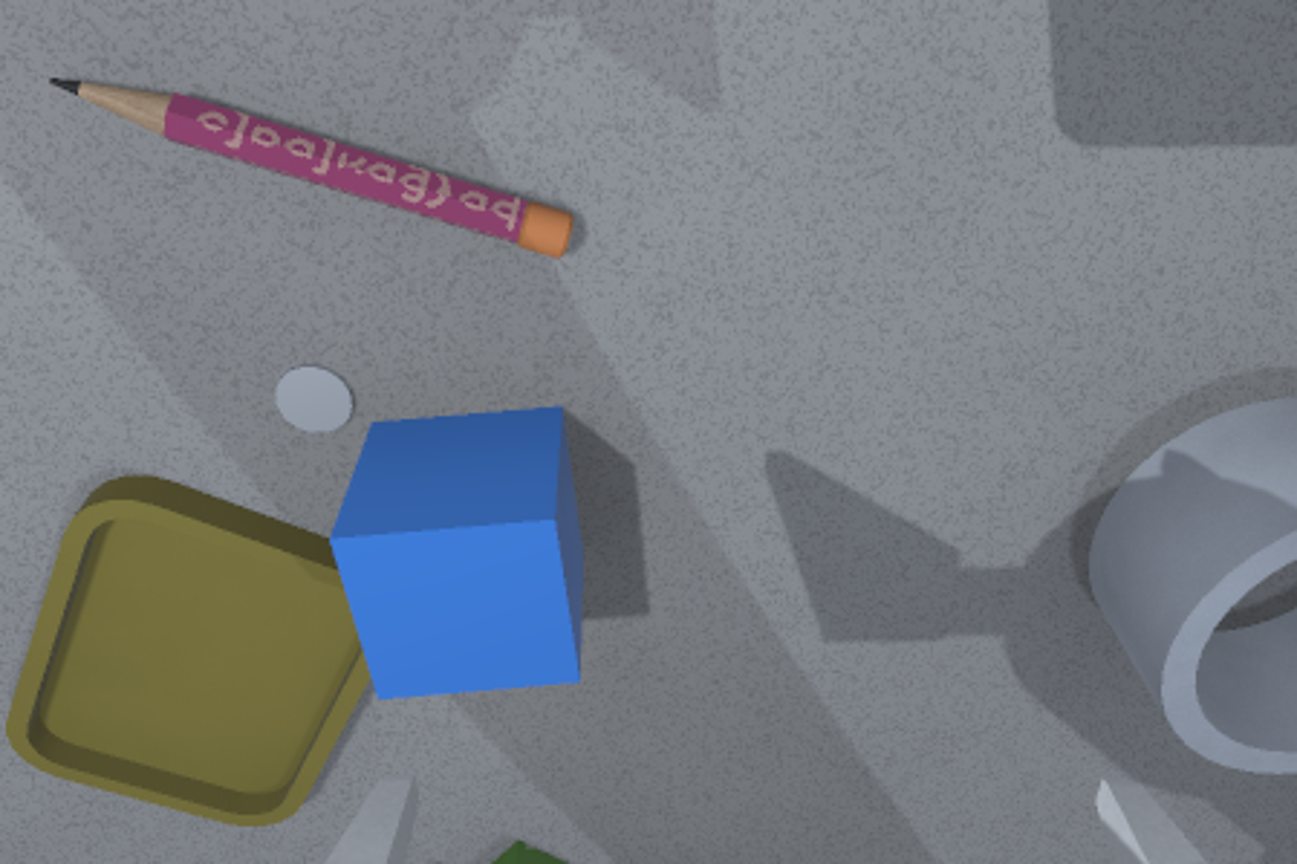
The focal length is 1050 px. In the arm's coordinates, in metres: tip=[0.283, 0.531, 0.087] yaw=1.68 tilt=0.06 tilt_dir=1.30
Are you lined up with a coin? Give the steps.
Coin: at (313, 397)
Spot straight below the gripper: (676, 258)
Offset right in the image ≈ -0.091 m
Offset up in the image ≈ -0.035 m
Image right, in the arm's axes = (cos(yaw), sin(yaw)) = (cos(1.68), sin(1.68)) = (-0.109, 0.994)
Image up, in the arm's axes = (-sin(yaw), cos(yaw)) = (-0.994, -0.109)
Move = offset right × image right + offset up × image up = -0.091 × (-0.109, 0.994) + (-0.035) × (-0.994, -0.109) = (0.045, -0.087) m
New position = tip + move = (0.283, 0.531) + (0.045, -0.087) = (0.328, 0.444) m
Distance to move = √(0.045² + (-0.087)²) = 0.098 m
Lined up (within 0.02 m)? 0.098 ≥ 0.02, so no
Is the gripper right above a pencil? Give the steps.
Pencil: at (333, 166)
Spot straight below the gripper: (676, 258)
Offset right in the image ≈ -0.075 m
Offset up in the image ≈ 0.026 m
Image right, in the arm's axes = (cos(yaw), sin(yaw)) = (cos(1.68), sin(1.68)) = (-0.109, 0.994)
Image up, in the arm's axes = (-sin(yaw), cos(yaw)) = (-0.994, -0.109)
Move = offset right × image right + offset up × image up = -0.075 × (-0.109, 0.994) + 0.026 × (-0.994, -0.109) = (-0.018, -0.077) m
New position = tip + move = (0.283, 0.531) + (-0.018, -0.077) = (0.265, 0.454) m
Distance to move = √((-0.018)² + (-0.077)²) = 0.079 m
Lined up (within 0.02 m)? 0.079 ≥ 0.02, so no
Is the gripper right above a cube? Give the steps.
Cube: at (463, 553)
Spot straight below the gripper: (676, 258)
Offset right in the image ≈ -0.050 m
Offset up in the image ≈ -0.049 m
Image right, in the arm's axes = (cos(yaw), sin(yaw)) = (cos(1.68), sin(1.68)) = (-0.109, 0.994)
Image up, in the arm's axes = (-sin(yaw), cos(yaw)) = (-0.994, -0.109)
Move = offset right × image right + offset up × image up = -0.050 × (-0.109, 0.994) + (-0.049) × (-0.994, -0.109) = (0.054, -0.044) m
New position = tip + move = (0.283, 0.531) + (0.054, -0.044) = (0.337, 0.487) m
Distance to move = √(0.054² + (-0.044)²) = 0.070 m
Lined up (within 0.02 m)? 0.070 ≥ 0.02, so no
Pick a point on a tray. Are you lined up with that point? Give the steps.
Tray: at (189, 654)
Spot straight below the gripper: (676, 258)
Offset right in the image ≈ -0.142 m
Offset up in the image ≈ -0.120 m
Image right, in the arm's axes = (cos(yaw), sin(yaw)) = (cos(1.68), sin(1.68)) = (-0.109, 0.994)
Image up, in the arm's axes = (-sin(yaw), cos(yaw)) = (-0.994, -0.109)
Move = offset right × image right + offset up × image up = -0.142 × (-0.109, 0.994) + (-0.120) × (-0.994, -0.109) = (0.135, -0.128) m
New position = tip + move = (0.283, 0.531) + (0.135, -0.128) = (0.418, 0.403) m
Distance to move = √(0.135² + (-0.128)²) = 0.186 m
Lined up (within 0.02 m)? 0.186 ≥ 0.02, so no
